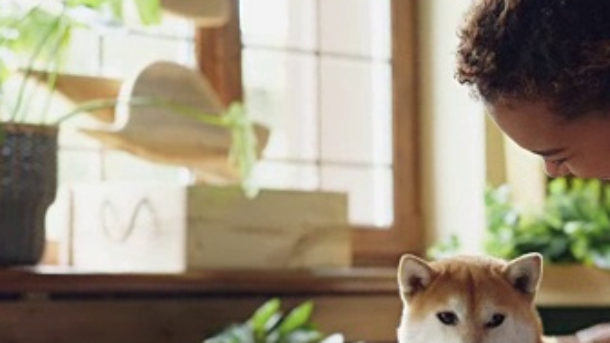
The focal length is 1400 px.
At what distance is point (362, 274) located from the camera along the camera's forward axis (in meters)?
3.39

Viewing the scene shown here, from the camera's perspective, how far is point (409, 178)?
392 centimetres

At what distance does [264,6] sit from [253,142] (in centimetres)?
64

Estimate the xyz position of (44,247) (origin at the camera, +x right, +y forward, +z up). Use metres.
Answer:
(-0.54, 2.95, -0.16)

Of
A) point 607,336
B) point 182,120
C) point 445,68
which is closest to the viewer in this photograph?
point 607,336

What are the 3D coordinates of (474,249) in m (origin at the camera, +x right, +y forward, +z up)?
(0.45, 3.70, -0.21)

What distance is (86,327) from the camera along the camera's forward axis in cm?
300

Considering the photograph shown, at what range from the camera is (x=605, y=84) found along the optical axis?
1484 millimetres

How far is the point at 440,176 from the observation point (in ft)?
12.7

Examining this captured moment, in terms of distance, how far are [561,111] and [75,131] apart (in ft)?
6.17

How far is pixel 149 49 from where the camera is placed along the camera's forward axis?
346 centimetres

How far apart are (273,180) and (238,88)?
0.29m

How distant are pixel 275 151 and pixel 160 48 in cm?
42

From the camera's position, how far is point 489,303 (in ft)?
6.83

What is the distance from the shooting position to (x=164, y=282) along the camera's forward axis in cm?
306

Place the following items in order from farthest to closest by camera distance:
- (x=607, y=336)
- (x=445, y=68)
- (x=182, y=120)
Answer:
(x=445, y=68)
(x=182, y=120)
(x=607, y=336)

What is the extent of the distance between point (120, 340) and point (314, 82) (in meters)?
1.04

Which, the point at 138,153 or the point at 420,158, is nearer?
the point at 138,153

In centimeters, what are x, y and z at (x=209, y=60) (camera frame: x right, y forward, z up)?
(-24, 352, 28)

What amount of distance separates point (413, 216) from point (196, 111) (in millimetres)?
950

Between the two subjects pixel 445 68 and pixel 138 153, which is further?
pixel 445 68

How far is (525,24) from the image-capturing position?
1.50 metres

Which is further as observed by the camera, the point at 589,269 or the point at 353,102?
the point at 353,102
